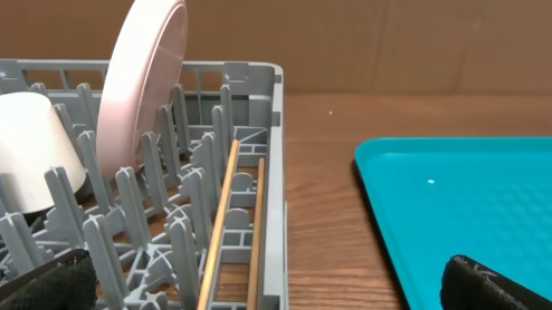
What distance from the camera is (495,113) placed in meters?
0.562

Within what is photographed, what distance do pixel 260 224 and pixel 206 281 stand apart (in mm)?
75

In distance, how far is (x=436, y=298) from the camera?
28.1cm

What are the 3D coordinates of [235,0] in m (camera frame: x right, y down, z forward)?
(-0.061, -0.233, 0.536)

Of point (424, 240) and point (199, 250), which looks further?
point (424, 240)

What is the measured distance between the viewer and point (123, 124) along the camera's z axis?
0.848 feet

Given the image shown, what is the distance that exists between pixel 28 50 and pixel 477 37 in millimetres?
726

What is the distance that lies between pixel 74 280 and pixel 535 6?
0.684 meters

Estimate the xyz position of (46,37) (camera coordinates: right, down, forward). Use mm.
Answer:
(-370, -190, 568)

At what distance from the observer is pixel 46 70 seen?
1.475 ft

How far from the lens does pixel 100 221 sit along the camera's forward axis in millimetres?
206

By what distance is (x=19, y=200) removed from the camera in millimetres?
296

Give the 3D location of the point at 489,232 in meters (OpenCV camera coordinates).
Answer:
(0.199, 0.072, 0.342)

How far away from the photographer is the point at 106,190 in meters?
0.330

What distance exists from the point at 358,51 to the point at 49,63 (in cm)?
43.8

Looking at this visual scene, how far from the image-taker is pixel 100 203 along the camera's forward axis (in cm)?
33.2

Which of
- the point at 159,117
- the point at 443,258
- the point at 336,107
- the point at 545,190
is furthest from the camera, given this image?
the point at 336,107

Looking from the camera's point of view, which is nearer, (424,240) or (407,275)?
(407,275)

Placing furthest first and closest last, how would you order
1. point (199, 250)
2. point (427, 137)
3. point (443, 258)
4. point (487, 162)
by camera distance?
point (427, 137)
point (487, 162)
point (443, 258)
point (199, 250)

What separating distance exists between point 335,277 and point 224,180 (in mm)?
138

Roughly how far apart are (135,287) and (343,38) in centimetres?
46.2

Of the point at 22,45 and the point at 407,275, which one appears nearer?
the point at 407,275

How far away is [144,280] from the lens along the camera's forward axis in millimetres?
267
